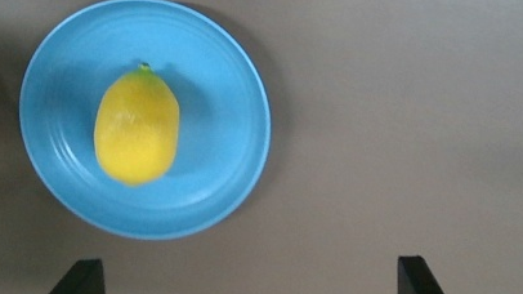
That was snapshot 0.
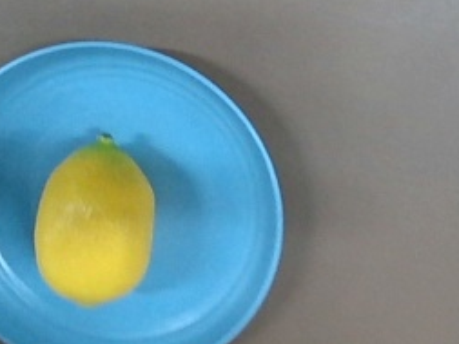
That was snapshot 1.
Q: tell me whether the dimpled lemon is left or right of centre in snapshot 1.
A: left
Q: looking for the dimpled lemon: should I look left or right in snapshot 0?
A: left
